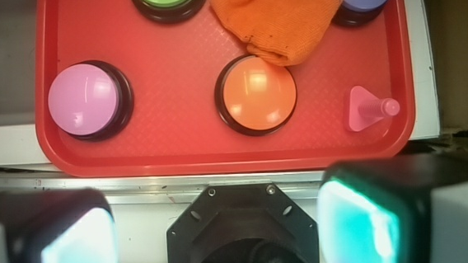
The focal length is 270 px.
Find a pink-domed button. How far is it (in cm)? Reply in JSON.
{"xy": [86, 99], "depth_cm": 25.8}
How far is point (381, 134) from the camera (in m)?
0.296
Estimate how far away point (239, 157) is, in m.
0.286
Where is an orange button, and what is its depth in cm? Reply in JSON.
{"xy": [257, 94], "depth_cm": 26.3}
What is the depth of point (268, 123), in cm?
26.6
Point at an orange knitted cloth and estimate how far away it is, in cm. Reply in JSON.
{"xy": [278, 9], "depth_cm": 27.4}
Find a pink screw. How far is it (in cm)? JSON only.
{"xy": [367, 108], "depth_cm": 26.7}
